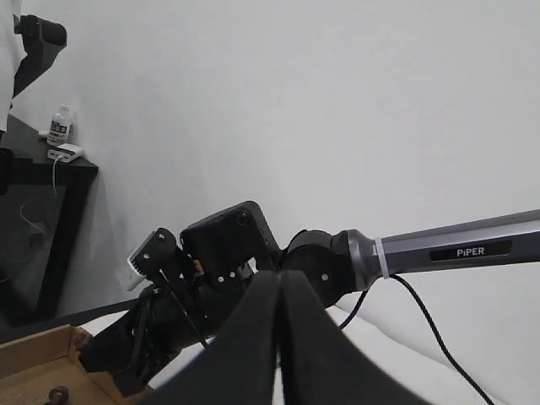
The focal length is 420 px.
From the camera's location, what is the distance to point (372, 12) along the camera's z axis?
2.700 ft

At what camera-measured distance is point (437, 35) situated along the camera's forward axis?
754mm

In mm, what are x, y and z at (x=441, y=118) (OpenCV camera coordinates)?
(306, -118, 751)

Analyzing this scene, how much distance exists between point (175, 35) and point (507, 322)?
1.035 meters

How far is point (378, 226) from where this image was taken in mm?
830

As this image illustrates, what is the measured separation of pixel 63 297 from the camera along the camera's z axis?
159.2 cm

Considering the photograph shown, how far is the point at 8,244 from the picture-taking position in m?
1.695

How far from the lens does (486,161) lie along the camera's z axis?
0.712 meters

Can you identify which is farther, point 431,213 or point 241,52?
point 241,52

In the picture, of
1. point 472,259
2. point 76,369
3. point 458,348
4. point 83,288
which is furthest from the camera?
point 83,288

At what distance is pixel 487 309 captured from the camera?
2.367 feet

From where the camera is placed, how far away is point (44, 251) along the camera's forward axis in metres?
1.527

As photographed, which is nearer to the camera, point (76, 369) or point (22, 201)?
point (76, 369)

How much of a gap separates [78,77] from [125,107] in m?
0.303

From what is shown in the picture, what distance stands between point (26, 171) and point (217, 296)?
1.126 metres

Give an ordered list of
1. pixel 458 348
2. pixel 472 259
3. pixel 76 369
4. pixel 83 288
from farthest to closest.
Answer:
pixel 83 288 → pixel 458 348 → pixel 76 369 → pixel 472 259

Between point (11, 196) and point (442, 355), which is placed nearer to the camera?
point (442, 355)

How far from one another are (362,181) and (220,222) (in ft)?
1.692

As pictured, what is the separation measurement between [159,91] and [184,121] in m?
0.140

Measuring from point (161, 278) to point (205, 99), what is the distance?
0.793m

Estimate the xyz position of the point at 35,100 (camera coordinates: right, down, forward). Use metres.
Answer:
(-0.946, -0.337, 1.696)

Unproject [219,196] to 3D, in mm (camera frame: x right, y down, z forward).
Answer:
(-133, 31, 1089)

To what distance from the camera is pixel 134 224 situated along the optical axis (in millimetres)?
1316
